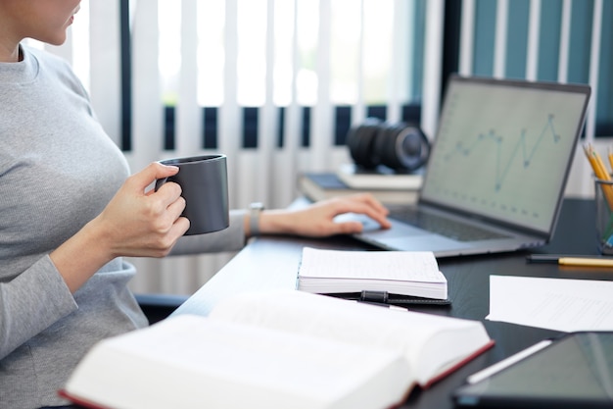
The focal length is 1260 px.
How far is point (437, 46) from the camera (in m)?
2.237
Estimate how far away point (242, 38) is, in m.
2.132
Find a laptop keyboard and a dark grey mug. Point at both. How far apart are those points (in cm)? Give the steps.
Laptop keyboard: pixel (444, 226), depth ≈ 166.2 cm
Dark grey mug: pixel (202, 191), depth ≈ 131.5 cm
Difference across the image ≈ 29.4 cm
Depth difference = 166.2 - 131.5 = 34.7 cm
Total distance = √(difference across the image² + depth difference²) = √(29.4² + 34.7²) = 45.5 cm
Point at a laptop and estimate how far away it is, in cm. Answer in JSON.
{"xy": [491, 169], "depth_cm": 168.4}
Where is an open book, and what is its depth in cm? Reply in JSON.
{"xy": [372, 273], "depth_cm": 133.4}
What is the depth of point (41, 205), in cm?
137.4
